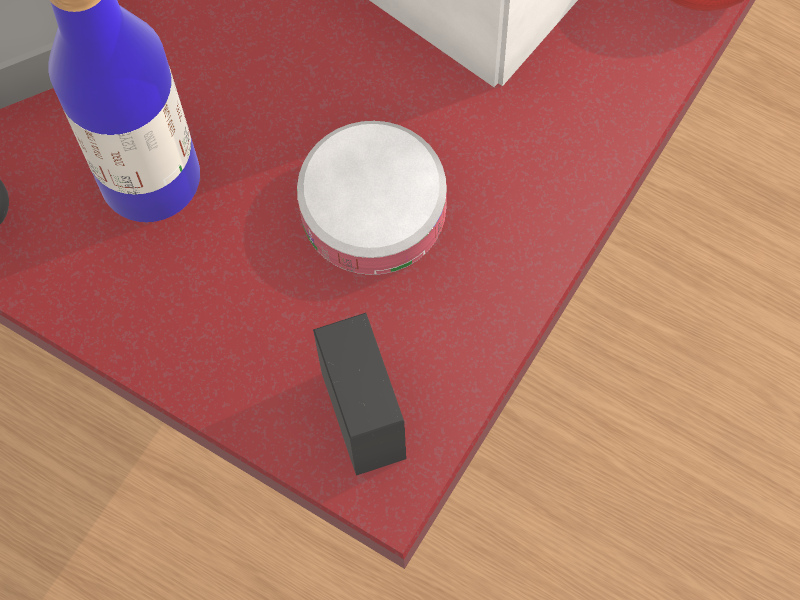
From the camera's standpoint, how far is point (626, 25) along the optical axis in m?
1.003

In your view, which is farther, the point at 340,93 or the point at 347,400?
the point at 340,93

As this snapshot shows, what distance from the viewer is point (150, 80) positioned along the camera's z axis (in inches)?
32.81

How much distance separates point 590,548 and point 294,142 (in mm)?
731

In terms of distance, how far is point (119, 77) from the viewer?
818mm

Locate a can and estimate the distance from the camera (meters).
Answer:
[372,197], 0.928 meters

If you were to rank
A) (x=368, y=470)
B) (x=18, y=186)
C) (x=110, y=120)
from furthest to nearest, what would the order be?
1. (x=18, y=186)
2. (x=368, y=470)
3. (x=110, y=120)

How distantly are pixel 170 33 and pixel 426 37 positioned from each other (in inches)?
6.18

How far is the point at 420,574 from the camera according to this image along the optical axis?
5.170 feet

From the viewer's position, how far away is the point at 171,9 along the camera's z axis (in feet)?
3.323

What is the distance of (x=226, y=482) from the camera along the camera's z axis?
63.42 inches

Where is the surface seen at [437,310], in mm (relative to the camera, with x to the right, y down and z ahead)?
(21, 6, 940)

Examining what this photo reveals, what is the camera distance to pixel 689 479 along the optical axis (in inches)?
63.15

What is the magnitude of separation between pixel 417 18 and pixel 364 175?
0.381 ft

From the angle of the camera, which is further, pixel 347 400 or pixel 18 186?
pixel 18 186

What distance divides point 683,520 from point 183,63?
80.0 cm

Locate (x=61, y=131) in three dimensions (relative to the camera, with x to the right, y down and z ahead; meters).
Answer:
(-0.203, -0.101, 0.985)

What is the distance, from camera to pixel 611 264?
5.526ft
